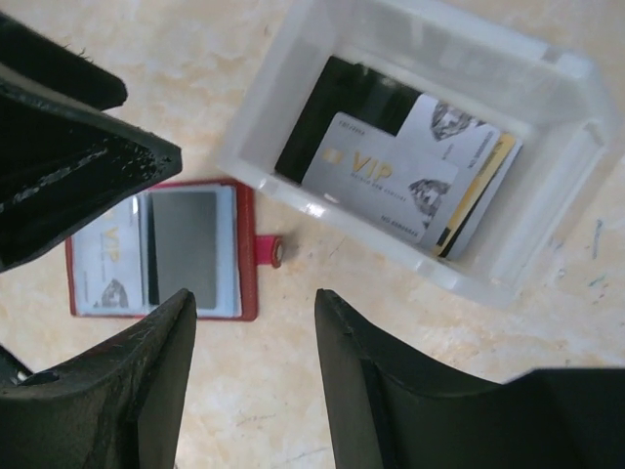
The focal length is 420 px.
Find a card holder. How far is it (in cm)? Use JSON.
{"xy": [157, 249], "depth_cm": 31.5}
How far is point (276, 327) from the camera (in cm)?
30.8
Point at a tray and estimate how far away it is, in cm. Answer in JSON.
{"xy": [450, 33], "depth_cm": 20.1}
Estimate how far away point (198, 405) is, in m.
0.33
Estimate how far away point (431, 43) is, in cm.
22.2
